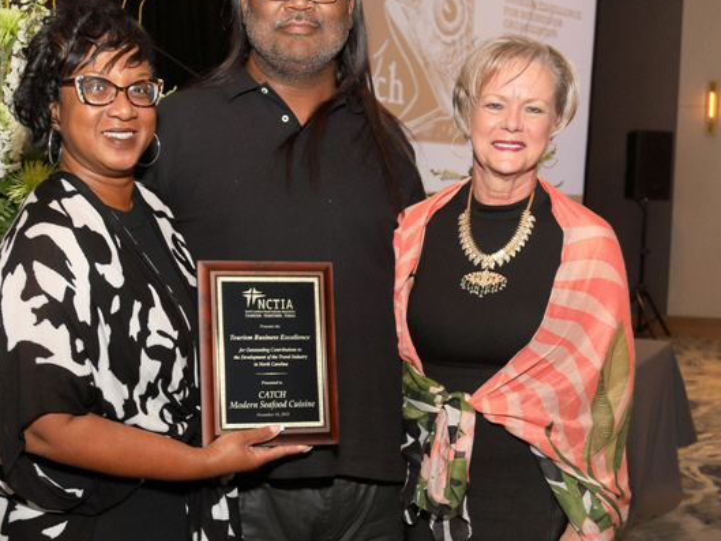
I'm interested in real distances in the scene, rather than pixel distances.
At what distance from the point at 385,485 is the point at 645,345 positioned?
2.87 meters

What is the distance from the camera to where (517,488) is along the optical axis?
187 centimetres

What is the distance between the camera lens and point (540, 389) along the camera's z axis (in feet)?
5.88

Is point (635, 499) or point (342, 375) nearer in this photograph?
point (342, 375)

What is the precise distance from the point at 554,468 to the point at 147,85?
111 centimetres

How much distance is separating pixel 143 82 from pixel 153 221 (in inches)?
10.9

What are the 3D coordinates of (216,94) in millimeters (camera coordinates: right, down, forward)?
(-337, -411, 2026)

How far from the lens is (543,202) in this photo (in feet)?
6.27

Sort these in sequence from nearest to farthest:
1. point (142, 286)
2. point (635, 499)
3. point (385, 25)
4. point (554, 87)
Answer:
point (142, 286) → point (554, 87) → point (635, 499) → point (385, 25)

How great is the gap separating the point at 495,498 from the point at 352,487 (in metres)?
0.31

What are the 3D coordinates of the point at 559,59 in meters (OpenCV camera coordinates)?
(0.41, -0.44, 1.83)

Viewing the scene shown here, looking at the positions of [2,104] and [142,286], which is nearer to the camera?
[142,286]

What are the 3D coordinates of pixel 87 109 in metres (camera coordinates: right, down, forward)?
(-0.49, -0.29, 1.55)

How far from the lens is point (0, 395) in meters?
1.43

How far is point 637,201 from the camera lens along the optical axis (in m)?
9.64

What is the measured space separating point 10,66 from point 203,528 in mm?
1057

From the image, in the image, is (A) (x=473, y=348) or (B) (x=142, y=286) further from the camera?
(A) (x=473, y=348)

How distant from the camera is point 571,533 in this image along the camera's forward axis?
1830 mm

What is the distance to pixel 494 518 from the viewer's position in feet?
6.12

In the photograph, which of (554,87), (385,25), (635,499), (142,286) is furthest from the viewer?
(385,25)

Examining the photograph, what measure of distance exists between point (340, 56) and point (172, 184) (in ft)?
1.81

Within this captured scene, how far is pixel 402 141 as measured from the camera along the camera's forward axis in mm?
2146

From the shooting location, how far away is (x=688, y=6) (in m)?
9.64
